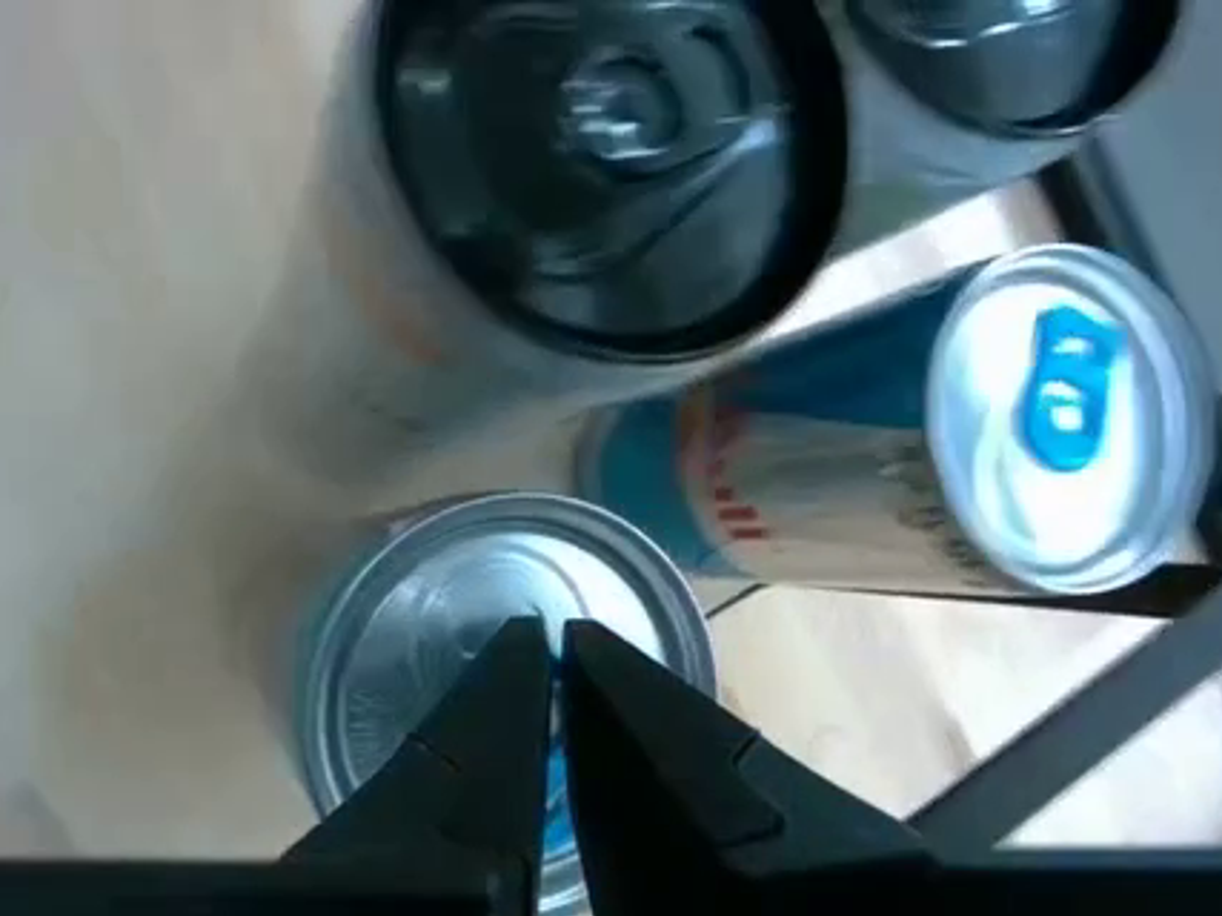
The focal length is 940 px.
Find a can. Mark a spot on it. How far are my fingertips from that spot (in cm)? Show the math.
Where the fingertips would meet: pixel (572, 666), depth ≈ 10.9 cm
Can: pixel (960, 447), depth ≈ 13.0 cm
Ahead = object depth − fingertip depth = 13.0 − 10.9 = 2.1 cm
Right of the fingertips ≈ 5.7 cm
Down from the fingertips ≈ -2.7 cm
Distance = √(ahead² + right² + down²) = √(2.1² + 5.7² + (-2.7)²) = 6.6 cm
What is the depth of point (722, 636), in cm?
31.6
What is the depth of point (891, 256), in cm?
33.9
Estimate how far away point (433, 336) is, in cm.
9.9
